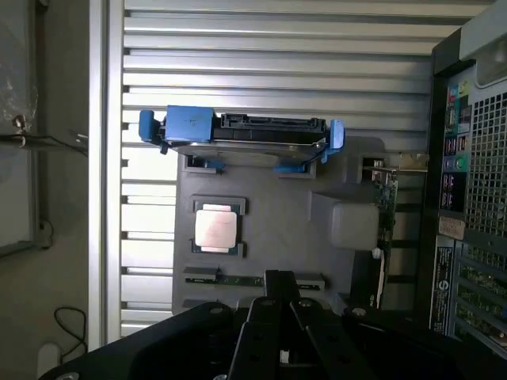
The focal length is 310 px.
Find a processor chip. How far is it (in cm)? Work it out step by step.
Pixel: (215, 229)
Opposite edges: (194, 230), (237, 231)
Size in pixels = √((237 − 194)² + (231 − 230)²) = 43 px
Physical size ≈ 4.4 cm
Depth = focal length × physical size ÷ size in pixels = 310 × 4.4 ÷ 43 = 31.7 cm
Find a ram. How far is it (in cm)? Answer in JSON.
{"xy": [238, 279], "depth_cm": 33.2}
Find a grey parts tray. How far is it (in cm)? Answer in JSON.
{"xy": [285, 214], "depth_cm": 33.0}
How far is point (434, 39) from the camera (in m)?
0.32
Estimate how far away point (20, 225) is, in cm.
105.7
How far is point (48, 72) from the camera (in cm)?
114.7
